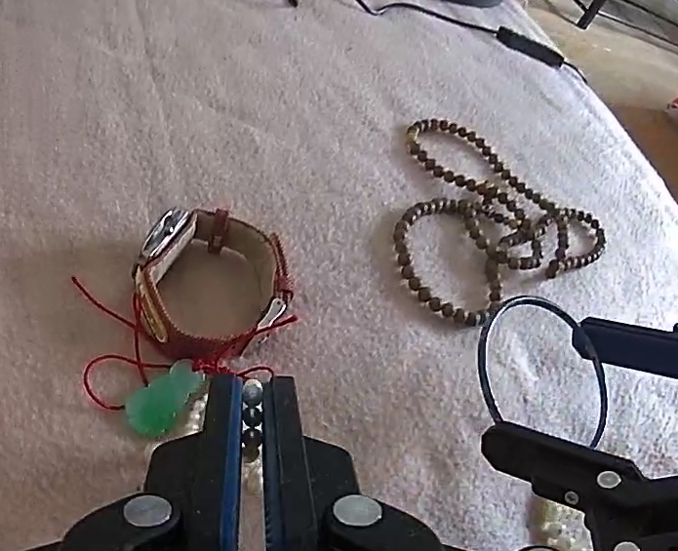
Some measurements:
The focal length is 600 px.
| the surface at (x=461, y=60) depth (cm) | 42.5 |
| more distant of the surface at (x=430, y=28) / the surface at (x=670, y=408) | surface at (x=430, y=28) |
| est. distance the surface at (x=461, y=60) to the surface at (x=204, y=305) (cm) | 30.2 |
